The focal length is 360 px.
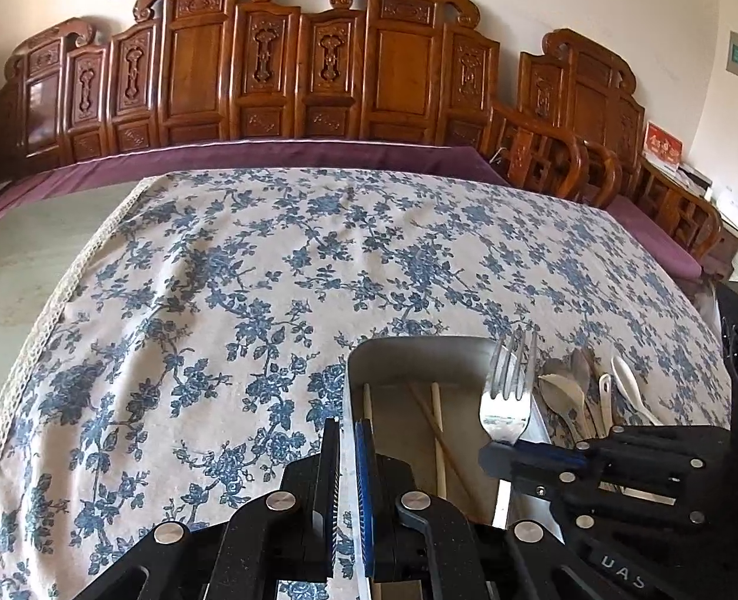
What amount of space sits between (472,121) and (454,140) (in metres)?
0.106

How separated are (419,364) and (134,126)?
4.401 ft

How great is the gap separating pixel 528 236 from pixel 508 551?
52.3 cm

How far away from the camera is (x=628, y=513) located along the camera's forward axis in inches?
3.66

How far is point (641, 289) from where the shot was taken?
18.50 inches

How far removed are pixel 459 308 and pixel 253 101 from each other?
1084mm

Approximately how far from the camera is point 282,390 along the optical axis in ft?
0.847

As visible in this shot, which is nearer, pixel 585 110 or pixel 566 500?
pixel 566 500

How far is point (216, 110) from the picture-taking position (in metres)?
1.044

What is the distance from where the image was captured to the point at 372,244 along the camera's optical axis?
0.425 metres

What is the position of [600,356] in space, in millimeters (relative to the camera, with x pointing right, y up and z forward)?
(256, -54, 336)

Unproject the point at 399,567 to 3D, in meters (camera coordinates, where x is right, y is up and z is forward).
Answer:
(0.007, -0.054, 0.059)

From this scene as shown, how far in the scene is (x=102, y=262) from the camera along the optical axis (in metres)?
0.353

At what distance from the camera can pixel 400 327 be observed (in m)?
0.327

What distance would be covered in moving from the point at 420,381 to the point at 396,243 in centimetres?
21.0

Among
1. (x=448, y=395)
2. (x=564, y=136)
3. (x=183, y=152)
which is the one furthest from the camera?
(x=183, y=152)

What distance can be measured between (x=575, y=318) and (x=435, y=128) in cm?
101.7

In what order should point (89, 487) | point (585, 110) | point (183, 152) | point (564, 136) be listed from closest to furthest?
point (89, 487) < point (564, 136) < point (183, 152) < point (585, 110)

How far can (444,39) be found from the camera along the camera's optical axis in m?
1.018

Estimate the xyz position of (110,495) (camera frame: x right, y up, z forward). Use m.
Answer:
(-0.173, -0.126, 0.170)

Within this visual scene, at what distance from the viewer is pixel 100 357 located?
0.829ft

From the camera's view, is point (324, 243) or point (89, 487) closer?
point (89, 487)
